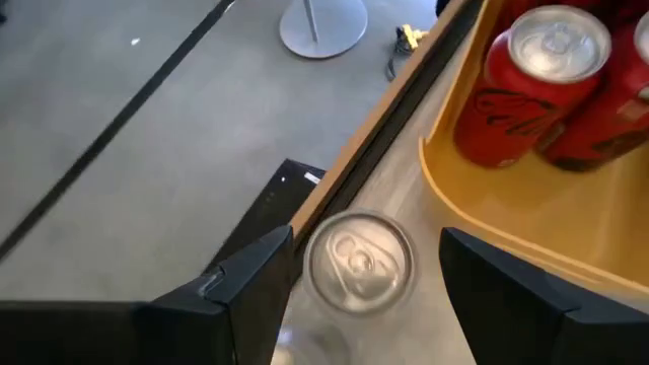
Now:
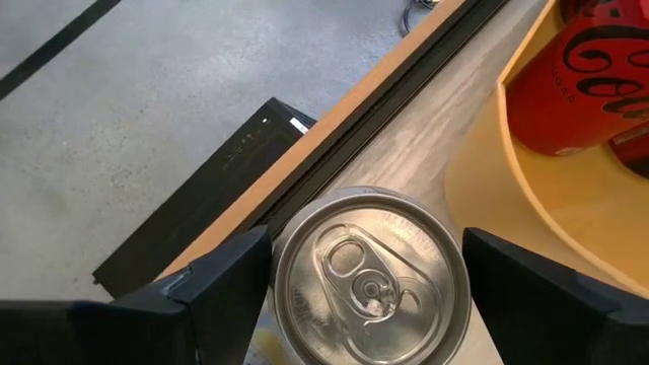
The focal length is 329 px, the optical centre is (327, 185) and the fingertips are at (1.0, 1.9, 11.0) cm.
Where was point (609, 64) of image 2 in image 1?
[495, 107]
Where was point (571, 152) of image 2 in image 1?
[509, 163]
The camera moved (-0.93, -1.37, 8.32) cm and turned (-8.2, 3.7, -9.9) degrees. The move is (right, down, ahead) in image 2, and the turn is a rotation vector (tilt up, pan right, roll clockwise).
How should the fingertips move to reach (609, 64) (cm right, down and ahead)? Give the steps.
Same point in image 1: (495, 107)
Lens distortion: small
Without the rotation = (495, 107) rotated by (8.2, -3.7, 9.9) degrees = (490, 88)
Parallax in x = 490 - 609 = -119 px
Pixels from centre = 490 - 327 = 163 px
Depth = (focal length * move right - pixels from centre * move ahead) / parallax = (329 * (-0.93) - 163 * 8.32) / (-119) = (-305.97 - 1356.16) / (-119) = -1662.13 / (-119) = 14.0 cm
Right of the camera: about 12.2 cm
Down from the camera: about -5.2 cm
Offset = (right, down, depth) - fingertips = (12.2, -5.2, 14.0) - (1.0, 1.9, 11.0) = (11.2, -7.1, 3.0) cm
Between the fingers? no
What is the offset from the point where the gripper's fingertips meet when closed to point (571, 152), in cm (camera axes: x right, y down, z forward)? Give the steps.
Same point in image 1: (509, 163)
Lens distortion: small
Without the rotation = (509, 163) rotated by (8.2, -3.7, 9.9) degrees = (489, 146)
Parallax in x = 489 - 571 = -82 px
Pixels from centre = 489 - 327 = 162 px
Depth = (focal length * move right - pixels from centre * move ahead) / parallax = (329 * (-0.93) - 162 * 8.32) / (-82) = (-305.97 - 1347.84) / (-82) = -1653.81 / (-82) = 20.2 cm
Right of the camera: about 15.2 cm
Down from the camera: about -2.1 cm
Offset = (right, down, depth) - fingertips = (15.2, -2.1, 20.2) - (1.0, 1.9, 11.0) = (14.2, -4.0, 9.2) cm
Between the fingers? no
